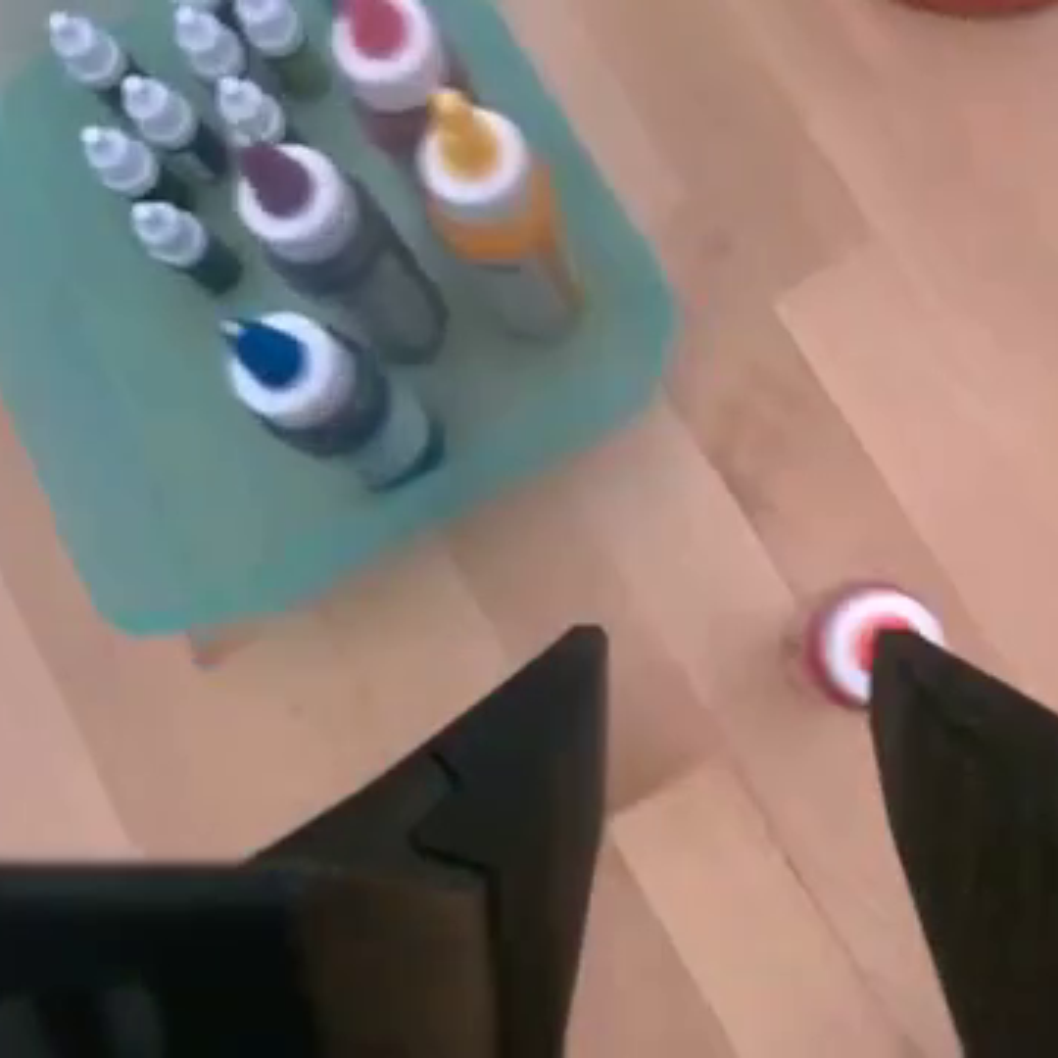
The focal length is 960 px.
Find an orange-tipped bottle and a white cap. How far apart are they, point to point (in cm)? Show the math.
Orange-tipped bottle: pixel (489, 186), depth ≈ 24.1 cm
White cap: pixel (121, 160), depth ≈ 31.2 cm
Difference across the image ≈ 13.8 cm
Depth difference = 31.2 − 24.1 = 7.1 cm
Straight-line distance = √(difference across the image² + depth difference²) = √(13.8² + 7.1²) = 15.5 cm
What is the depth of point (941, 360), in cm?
33.0
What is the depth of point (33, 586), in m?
0.336
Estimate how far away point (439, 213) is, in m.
0.250
